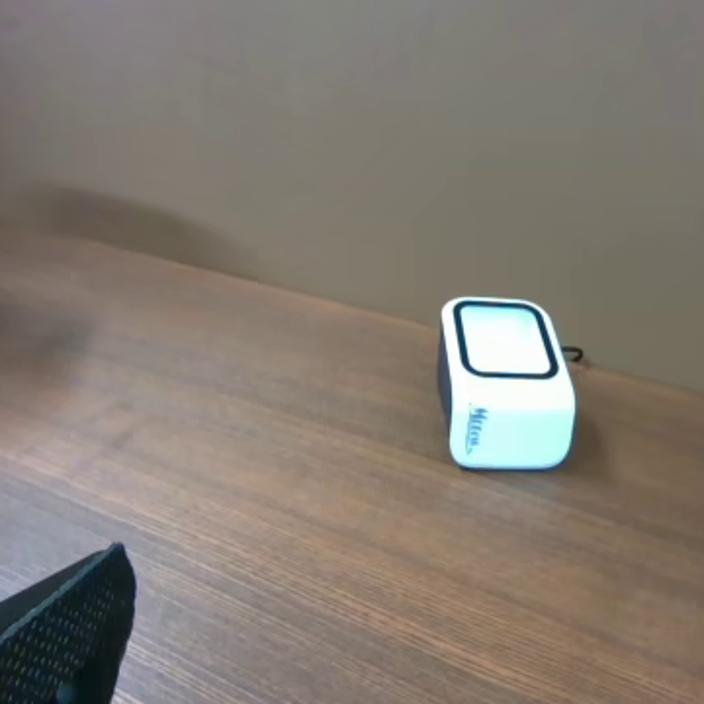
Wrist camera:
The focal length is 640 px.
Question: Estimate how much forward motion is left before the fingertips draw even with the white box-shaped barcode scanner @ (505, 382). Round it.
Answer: 0.33 meters.

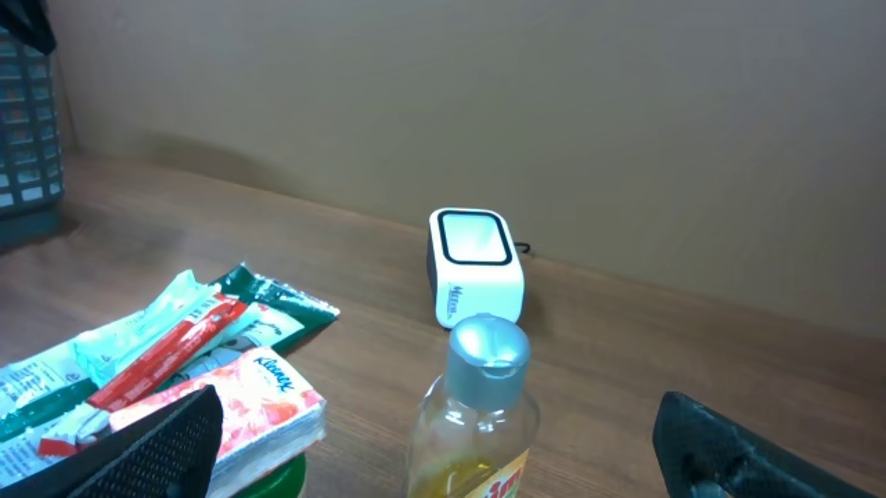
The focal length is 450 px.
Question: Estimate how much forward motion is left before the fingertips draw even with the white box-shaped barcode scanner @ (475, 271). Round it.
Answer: 0.32 meters.

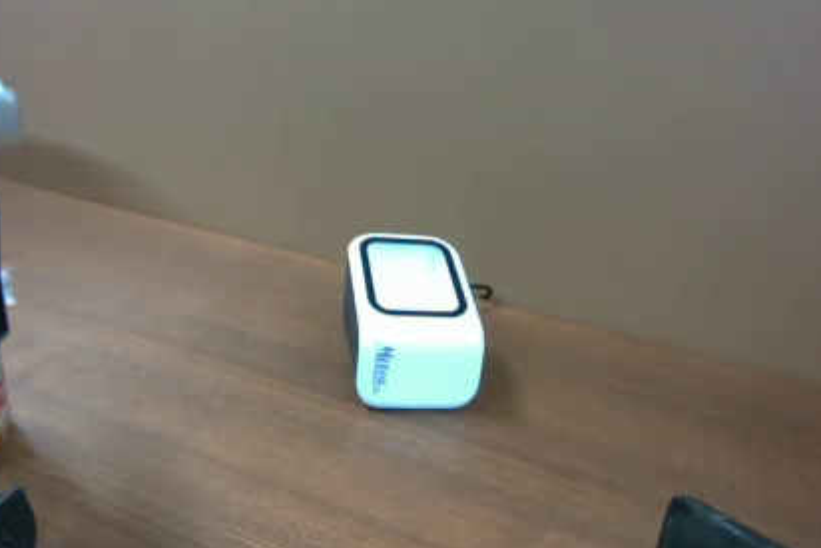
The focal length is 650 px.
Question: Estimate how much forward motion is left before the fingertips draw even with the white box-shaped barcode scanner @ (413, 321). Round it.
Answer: 0.33 meters.

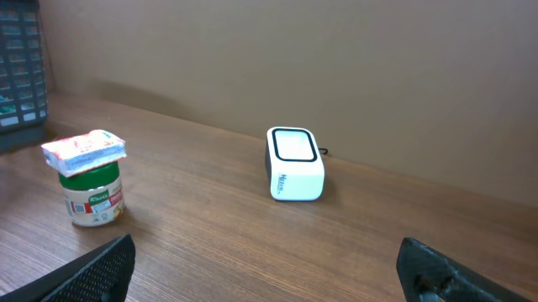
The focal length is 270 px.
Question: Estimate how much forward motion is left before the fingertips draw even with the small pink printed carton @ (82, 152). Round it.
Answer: 0.21 meters.

